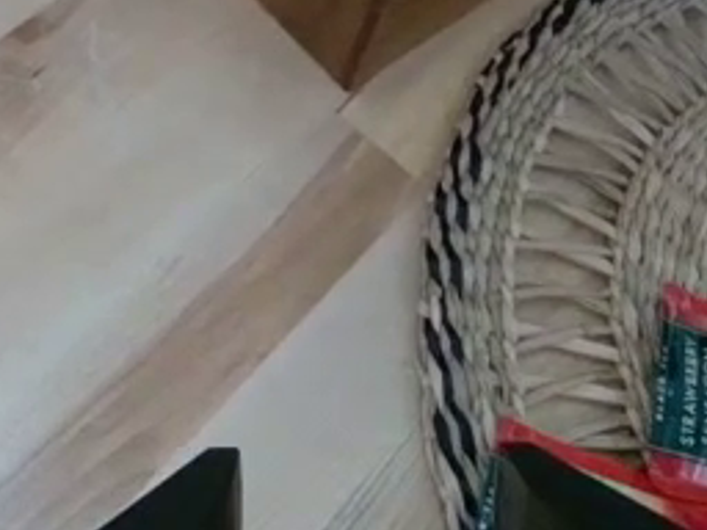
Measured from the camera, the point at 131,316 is 24.8 centimeters away.
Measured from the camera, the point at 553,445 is 25.7 centimeters away.
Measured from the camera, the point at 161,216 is 26.4 centimeters away.
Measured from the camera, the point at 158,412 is 23.8 centimeters away.
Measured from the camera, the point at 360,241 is 27.8 centimeters away.
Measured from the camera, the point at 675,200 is 31.2 centimeters away.
